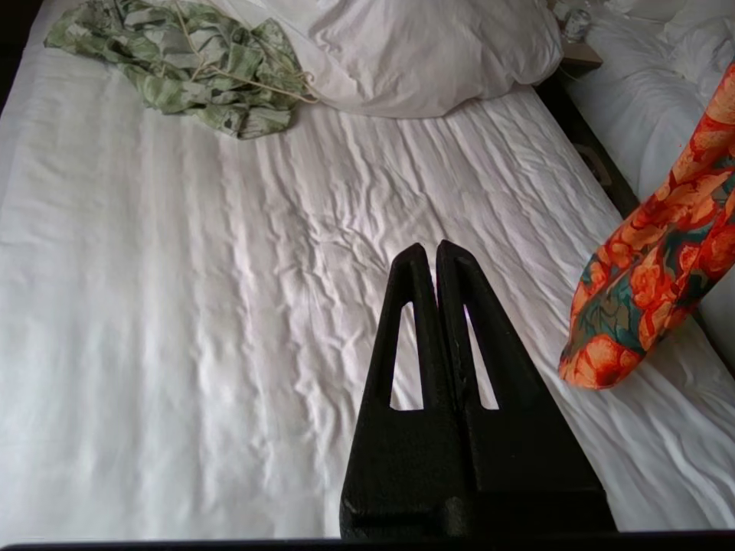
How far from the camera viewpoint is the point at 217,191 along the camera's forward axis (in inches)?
32.62

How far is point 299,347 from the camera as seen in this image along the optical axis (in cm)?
68.1

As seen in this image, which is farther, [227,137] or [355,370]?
[227,137]

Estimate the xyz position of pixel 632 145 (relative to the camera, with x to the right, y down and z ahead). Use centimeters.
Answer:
(88.3, -43.4, 160.7)

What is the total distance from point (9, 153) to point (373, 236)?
0.578 m

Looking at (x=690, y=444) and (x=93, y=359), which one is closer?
(x=93, y=359)

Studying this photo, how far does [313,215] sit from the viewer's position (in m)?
0.849

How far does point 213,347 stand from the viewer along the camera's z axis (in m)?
0.651

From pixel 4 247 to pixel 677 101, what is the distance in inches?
68.64

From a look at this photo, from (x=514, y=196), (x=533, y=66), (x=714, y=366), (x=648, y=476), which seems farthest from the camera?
(x=533, y=66)

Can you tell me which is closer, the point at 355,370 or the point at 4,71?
the point at 355,370

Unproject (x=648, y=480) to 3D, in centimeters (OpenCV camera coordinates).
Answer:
(38.6, 28.2, 65.4)

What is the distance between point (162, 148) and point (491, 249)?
1.963 feet

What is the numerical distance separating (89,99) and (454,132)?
2.357 ft

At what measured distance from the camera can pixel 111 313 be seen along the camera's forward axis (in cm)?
64.5

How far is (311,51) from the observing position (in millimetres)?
983

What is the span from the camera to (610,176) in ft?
5.631

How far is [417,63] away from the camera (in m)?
1.017

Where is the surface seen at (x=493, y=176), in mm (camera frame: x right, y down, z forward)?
(263, -207, 1021)

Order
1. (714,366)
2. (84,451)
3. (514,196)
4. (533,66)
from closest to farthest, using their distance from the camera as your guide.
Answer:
(84,451)
(714,366)
(514,196)
(533,66)

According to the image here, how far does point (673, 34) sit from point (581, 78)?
1.292 feet

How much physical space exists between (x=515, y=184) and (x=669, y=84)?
0.960 m

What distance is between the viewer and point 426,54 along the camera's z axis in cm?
101.6
